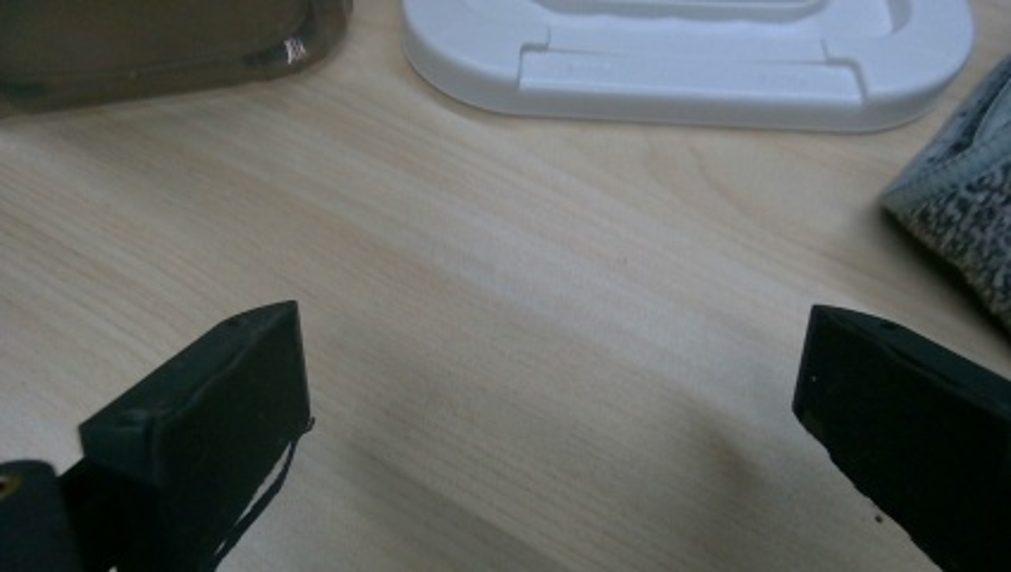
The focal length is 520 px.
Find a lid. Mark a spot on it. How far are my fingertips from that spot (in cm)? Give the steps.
Where the fingertips would meet: pixel (545, 325), depth ≈ 11.2 cm
Lid: pixel (692, 60), depth ≈ 14.6 cm
Ahead = object depth − fingertip depth = 14.6 − 11.2 = 3.4 cm
Right of the fingertips ≈ 4.5 cm
Down from the fingertips ≈ -7.2 cm
Straight-line distance = √(ahead² + right² + down²) = √(3.4² + 4.5² + (-7.2)²) = 9.1 cm
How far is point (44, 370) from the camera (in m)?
0.117
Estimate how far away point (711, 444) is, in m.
0.109
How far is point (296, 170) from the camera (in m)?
0.142
